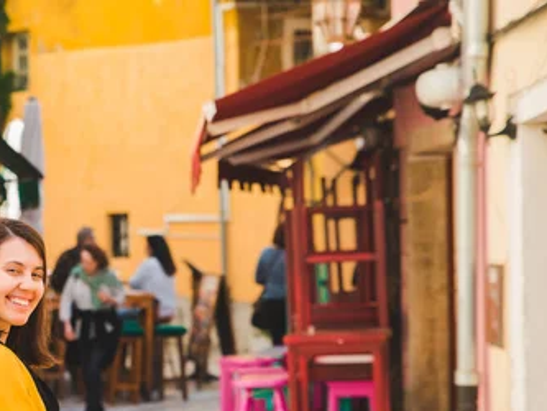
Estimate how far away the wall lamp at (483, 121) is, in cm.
709.4
